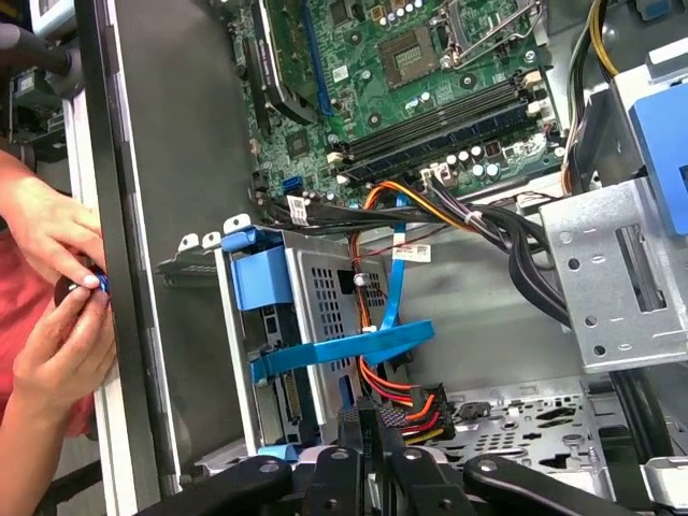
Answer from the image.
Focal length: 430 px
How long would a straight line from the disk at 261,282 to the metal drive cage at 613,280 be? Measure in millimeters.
About 150mm
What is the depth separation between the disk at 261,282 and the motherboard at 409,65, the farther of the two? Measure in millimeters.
About 121mm
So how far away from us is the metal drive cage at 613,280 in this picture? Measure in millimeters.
About 145mm
